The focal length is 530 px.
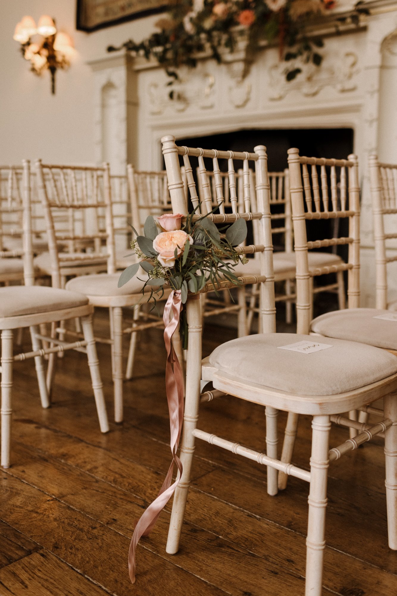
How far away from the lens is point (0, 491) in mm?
1538

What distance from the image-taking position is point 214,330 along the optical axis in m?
3.52

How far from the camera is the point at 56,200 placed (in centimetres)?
218

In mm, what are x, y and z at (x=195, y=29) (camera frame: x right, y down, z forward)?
(-19, -1837, 3643)

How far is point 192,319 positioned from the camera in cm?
119

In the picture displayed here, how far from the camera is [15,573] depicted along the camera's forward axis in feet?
3.88

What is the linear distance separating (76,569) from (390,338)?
923mm

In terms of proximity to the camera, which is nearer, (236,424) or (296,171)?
(296,171)

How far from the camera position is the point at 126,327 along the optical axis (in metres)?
3.54

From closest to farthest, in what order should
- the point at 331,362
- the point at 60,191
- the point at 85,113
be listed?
the point at 331,362, the point at 60,191, the point at 85,113

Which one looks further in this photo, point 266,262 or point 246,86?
point 246,86

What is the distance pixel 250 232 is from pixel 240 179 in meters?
0.98

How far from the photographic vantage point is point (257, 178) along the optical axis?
56.0 inches

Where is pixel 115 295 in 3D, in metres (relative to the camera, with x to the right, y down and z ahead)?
(-0.31, -0.01, 1.95)

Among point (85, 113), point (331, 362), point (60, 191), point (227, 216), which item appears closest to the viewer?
point (331, 362)

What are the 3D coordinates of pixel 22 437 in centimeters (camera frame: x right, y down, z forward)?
(-63, 50, 191)

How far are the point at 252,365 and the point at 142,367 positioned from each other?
1.76 meters

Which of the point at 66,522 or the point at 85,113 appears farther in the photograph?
the point at 85,113

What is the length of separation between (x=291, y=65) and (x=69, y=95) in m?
2.38

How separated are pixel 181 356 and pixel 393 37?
2.45 meters

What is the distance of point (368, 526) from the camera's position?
1376 mm

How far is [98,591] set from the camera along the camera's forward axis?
3.71 feet

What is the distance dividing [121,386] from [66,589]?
94cm
